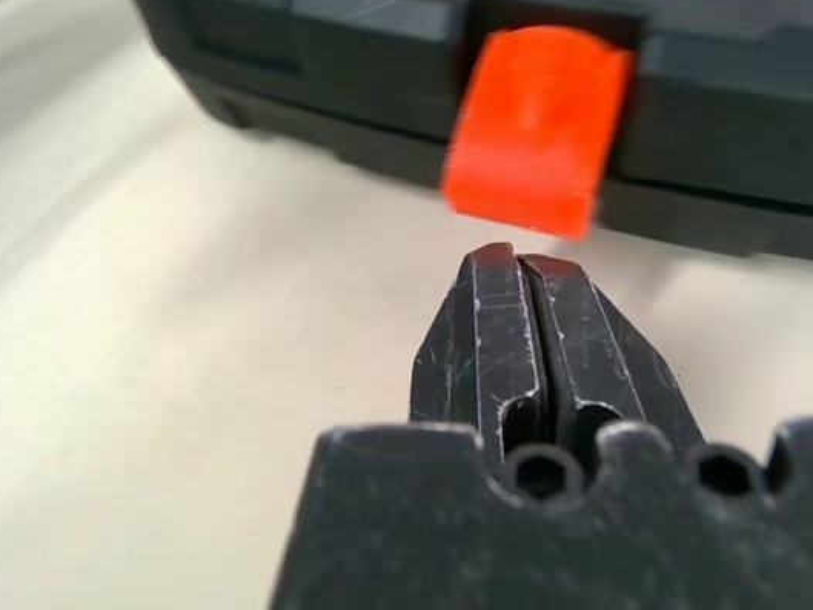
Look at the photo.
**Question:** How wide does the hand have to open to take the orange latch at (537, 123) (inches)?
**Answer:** Approx. 1 in

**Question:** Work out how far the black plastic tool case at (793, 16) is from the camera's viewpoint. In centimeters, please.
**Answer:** Approx. 11 cm

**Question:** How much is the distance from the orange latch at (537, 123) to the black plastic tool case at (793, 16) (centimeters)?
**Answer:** Approx. 5 cm

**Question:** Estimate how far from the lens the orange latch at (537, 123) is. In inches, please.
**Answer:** Approx. 4 in

